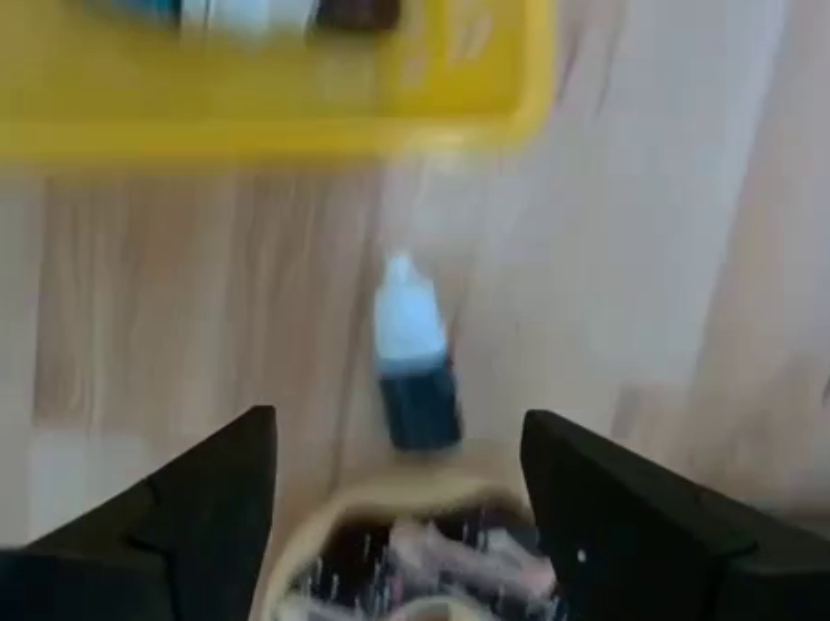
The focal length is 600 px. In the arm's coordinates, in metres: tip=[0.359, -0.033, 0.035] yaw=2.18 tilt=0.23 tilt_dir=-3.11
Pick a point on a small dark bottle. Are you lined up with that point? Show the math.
Small dark bottle: pixel (414, 375)
Where the gripper would land: (362, 373)
Gap right in the picture ≈ 0.011 m
Gap up in the picture ≈ 0.001 m
Picture right, in the arm's axes = (cos(yaw), sin(yaw)) = (cos(2.18), sin(2.18)) = (-0.572, 0.820)
Picture up, in the arm's axes = (-sin(yaw), cos(yaw)) = (-0.820, -0.572)
Move = gap right · picture right + gap up · picture up = 0.011 · (-0.572, 0.820) + 0.001 · (-0.820, -0.572) = (-0.007, 0.008) m
Goal = tip + move = (0.359, -0.033) + (-0.007, 0.008) = (0.352, -0.025) m
Distance to move = √((-0.007)² + 0.008²) = 0.011 m
Lined up (within 0.02 m)? 0.011 < 0.02, so yes
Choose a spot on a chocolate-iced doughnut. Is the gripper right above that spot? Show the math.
Chocolate-iced doughnut: pixel (401, 589)
Where the gripper would land: (362, 373)
Gap right in the picture ≈ 0.005 m
Gap up in the picture ≈ -0.045 m
Picture right, in the arm's axes = (cos(yaw), sin(yaw)) = (cos(2.18), sin(2.18)) = (-0.572, 0.820)
Picture up, in the arm's axes = (-sin(yaw), cos(yaw)) = (-0.820, -0.572)
Move = gap right · picture right + gap up · picture up = 0.005 · (-0.572, 0.820) + (-0.045) · (-0.820, -0.572) = (0.034, 0.030) m
Goal = tip + move = (0.359, -0.033) + (0.034, 0.030) = (0.393, -0.003) m
Distance to move = √(0.034² + 0.030²) = 0.045 m
Lined up (within 0.02 m)? 0.045 ≥ 0.02, so no
